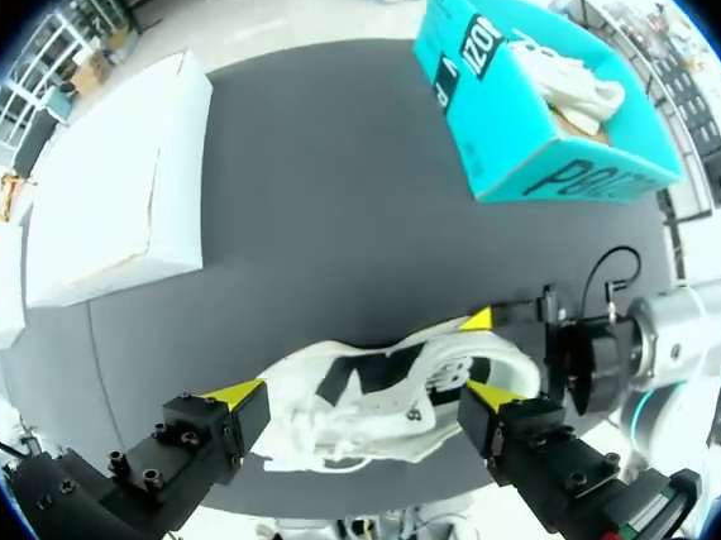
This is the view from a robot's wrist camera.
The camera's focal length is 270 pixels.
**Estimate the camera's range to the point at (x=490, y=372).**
The depth is 9.0 in.

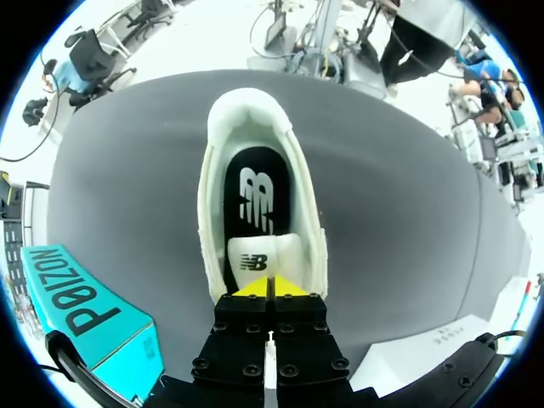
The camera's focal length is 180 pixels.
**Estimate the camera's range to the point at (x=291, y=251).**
The depth is 4.8 in.

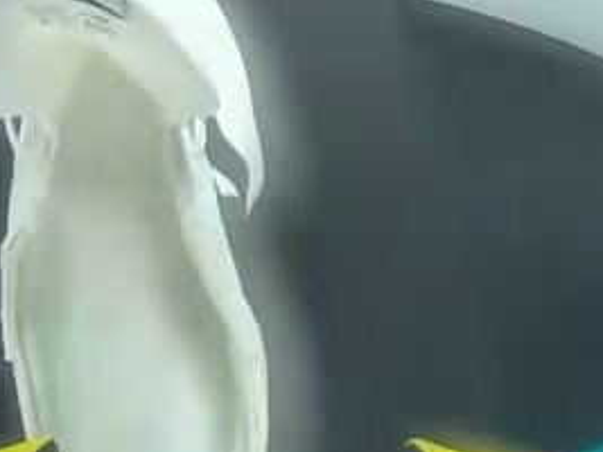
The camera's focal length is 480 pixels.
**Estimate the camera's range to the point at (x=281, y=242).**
The depth is 9.4 in.

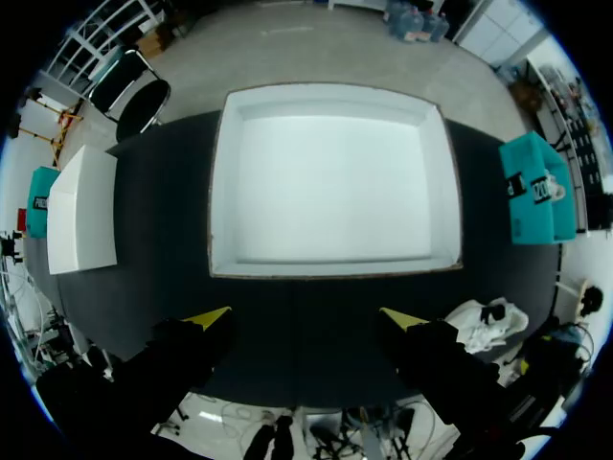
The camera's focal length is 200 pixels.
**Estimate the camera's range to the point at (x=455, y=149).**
The depth is 13.7 in.

